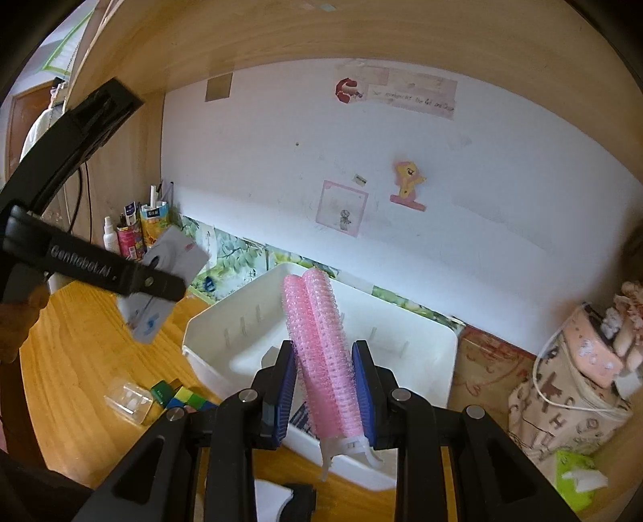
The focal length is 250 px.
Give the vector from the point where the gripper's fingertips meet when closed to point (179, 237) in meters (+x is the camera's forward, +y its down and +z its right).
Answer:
(0.032, -0.072, -0.110)

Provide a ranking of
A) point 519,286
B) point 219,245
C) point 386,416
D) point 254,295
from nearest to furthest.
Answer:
1. point 386,416
2. point 519,286
3. point 254,295
4. point 219,245

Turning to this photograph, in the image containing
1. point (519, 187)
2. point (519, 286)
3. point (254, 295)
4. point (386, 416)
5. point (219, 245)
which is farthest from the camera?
point (219, 245)

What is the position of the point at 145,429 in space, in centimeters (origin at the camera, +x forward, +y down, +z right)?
(21.2, 18.4, -22.8)

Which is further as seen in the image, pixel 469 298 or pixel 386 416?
pixel 469 298

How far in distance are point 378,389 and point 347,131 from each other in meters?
0.334

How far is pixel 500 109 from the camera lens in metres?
0.189

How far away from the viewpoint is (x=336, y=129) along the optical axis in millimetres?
305

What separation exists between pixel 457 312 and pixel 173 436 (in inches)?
14.68

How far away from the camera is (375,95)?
0.257 m

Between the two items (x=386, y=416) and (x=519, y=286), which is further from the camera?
(x=519, y=286)

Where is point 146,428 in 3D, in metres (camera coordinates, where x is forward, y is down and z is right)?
(0.212, 0.183, -0.227)

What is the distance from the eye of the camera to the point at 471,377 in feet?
1.175

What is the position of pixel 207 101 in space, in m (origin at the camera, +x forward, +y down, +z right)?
(0.373, -0.383, -0.247)

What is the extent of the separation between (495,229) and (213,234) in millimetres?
543

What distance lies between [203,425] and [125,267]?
8.5 centimetres

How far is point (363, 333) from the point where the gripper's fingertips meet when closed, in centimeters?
29.5

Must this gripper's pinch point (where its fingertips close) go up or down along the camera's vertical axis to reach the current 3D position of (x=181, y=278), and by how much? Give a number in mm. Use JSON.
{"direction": "up", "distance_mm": 41}

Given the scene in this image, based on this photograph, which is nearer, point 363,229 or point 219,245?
point 363,229

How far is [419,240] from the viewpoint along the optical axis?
0.323 metres

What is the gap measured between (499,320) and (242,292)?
391 mm

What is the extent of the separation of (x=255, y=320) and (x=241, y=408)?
350 mm

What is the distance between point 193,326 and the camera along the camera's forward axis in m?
0.283

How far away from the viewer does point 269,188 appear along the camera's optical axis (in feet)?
1.311

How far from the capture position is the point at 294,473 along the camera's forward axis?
219mm

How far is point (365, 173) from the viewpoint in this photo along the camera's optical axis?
31.7cm

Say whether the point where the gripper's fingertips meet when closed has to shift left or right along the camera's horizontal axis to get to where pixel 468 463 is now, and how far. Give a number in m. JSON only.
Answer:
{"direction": "right", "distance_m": 0.037}
